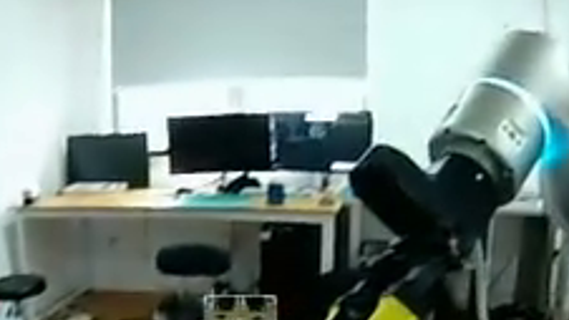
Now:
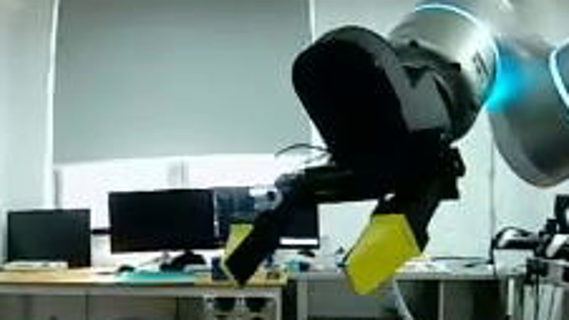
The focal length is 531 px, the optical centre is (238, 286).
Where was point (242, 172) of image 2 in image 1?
[299, 96]
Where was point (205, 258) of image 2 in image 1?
[260, 181]
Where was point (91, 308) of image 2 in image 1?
[150, 230]
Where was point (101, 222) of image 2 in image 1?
[160, 145]
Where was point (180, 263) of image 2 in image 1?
[236, 186]
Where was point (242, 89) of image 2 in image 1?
[300, 13]
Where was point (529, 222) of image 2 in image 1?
out of view
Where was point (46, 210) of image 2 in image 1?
[104, 135]
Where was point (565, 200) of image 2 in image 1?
out of view
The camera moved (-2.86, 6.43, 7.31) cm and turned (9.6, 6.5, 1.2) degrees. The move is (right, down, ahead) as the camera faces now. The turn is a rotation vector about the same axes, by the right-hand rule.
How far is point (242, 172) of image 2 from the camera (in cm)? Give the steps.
Match in image 1: (299, 96)
Lens distortion: too large to triangulate
Depth by eye ≈ 307.8 cm
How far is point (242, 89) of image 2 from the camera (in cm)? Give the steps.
Match in image 1: (300, 13)
Lens distortion: too large to triangulate
Depth by eye ≈ 297.3 cm
